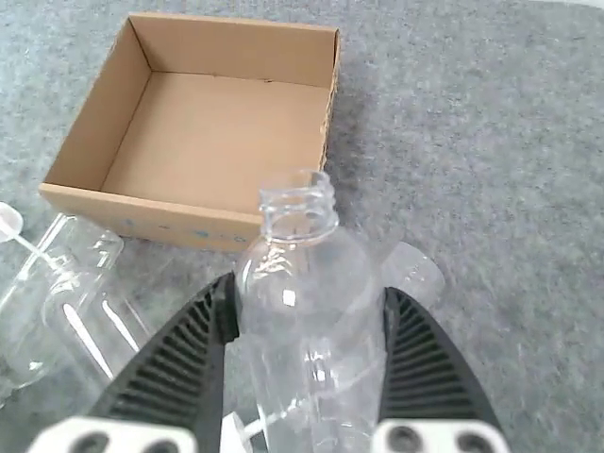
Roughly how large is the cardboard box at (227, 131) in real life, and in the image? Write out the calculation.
Real size: about 20.5 cm
Opposite edges: (82, 109), (325, 147)
Apparent size = sqrt((325 - 82)^2 + (147 - 109)^2) = 246 px
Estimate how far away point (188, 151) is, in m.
0.391
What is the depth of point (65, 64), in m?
0.467
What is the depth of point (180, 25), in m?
0.387
